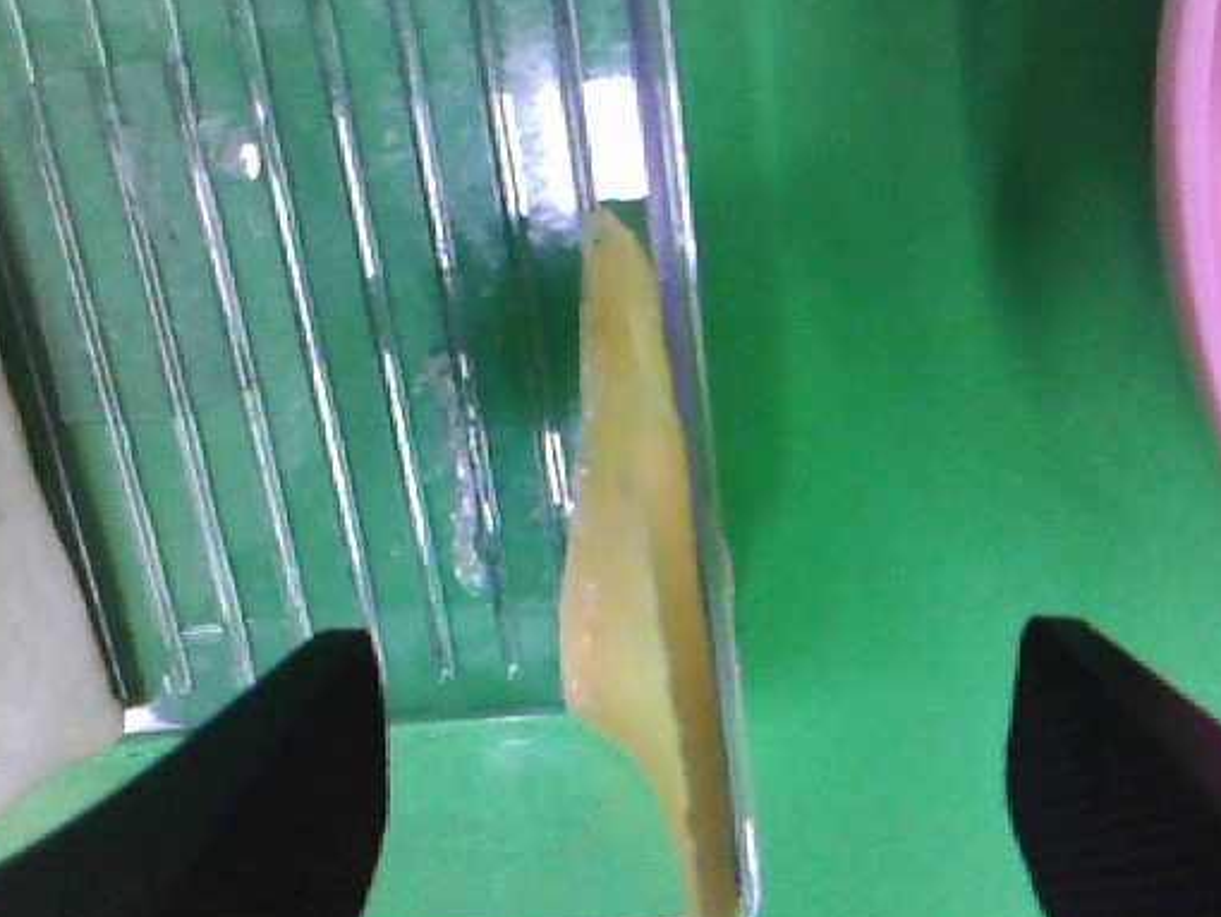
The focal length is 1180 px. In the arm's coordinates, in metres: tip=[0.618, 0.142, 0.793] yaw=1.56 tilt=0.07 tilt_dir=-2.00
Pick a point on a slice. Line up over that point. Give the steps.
Slice: pixel (22, 702)
Where the gripper would land: (710, 476)
Offset right in the image ≈ -0.098 m
Offset up in the image ≈ -0.031 m
Image right, in the arm's axes = (cos(yaw), sin(yaw)) = (cos(1.56), sin(1.56)) = (0.011, 1.000)
Image up, in the arm's axes = (-sin(yaw), cos(yaw)) = (-1.000, 0.011)
Move = offset right × image right + offset up × image up = -0.098 × (0.011, 1.000) + (-0.031) × (-1.000, 0.011) = (0.030, -0.098) m
Goal = tip + move = (0.618, 0.142) + (0.030, -0.098) = (0.648, 0.044) m
Length of the move = √(0.030² + (-0.098)²) = 0.102 m
Lined up to begin with (within 0.02 m)? 0.102 ≥ 0.02, so no
